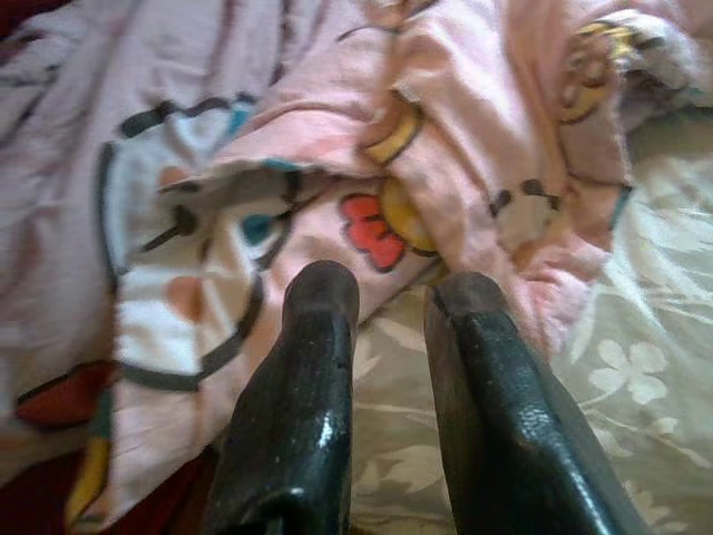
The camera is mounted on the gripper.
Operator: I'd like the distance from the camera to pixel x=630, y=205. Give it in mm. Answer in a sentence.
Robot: From where the picture was taken, pixel x=630, y=205 is about 335 mm away.
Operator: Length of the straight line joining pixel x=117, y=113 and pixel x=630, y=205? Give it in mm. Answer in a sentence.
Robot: The direct distance between pixel x=117, y=113 and pixel x=630, y=205 works out to 361 mm.
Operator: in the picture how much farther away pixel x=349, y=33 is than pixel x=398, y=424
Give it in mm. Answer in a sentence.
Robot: How much farther pixel x=349, y=33 is than pixel x=398, y=424 from the camera: 61 mm.
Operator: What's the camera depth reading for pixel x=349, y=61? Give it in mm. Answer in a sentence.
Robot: The z-distance from the camera to pixel x=349, y=61 is 320 mm.
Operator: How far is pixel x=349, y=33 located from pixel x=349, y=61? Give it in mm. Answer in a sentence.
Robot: Pixel x=349, y=33 and pixel x=349, y=61 sit about 38 mm from each other.
